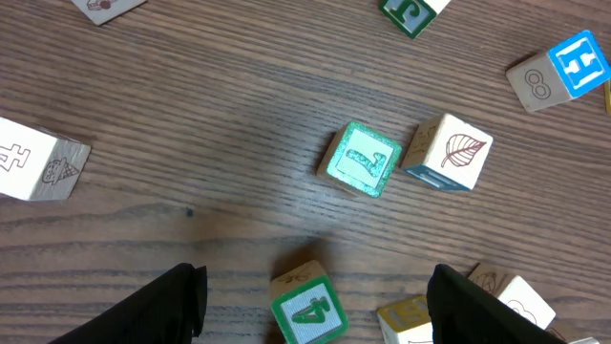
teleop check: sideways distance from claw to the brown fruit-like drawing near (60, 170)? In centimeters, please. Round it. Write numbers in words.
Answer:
Left by twelve centimetres
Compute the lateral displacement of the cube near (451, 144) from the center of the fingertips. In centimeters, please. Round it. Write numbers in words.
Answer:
Right by seven centimetres
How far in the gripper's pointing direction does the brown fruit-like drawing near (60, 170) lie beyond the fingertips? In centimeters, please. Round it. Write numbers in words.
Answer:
Six centimetres
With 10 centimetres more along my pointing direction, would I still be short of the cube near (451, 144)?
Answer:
No
